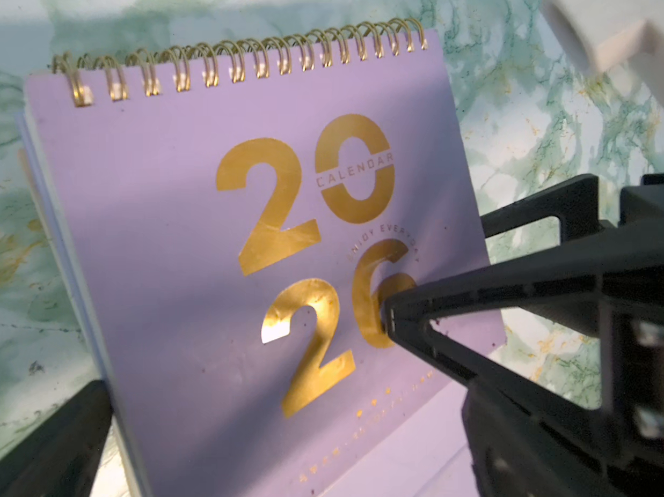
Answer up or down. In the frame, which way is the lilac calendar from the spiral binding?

down

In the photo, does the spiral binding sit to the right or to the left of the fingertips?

right

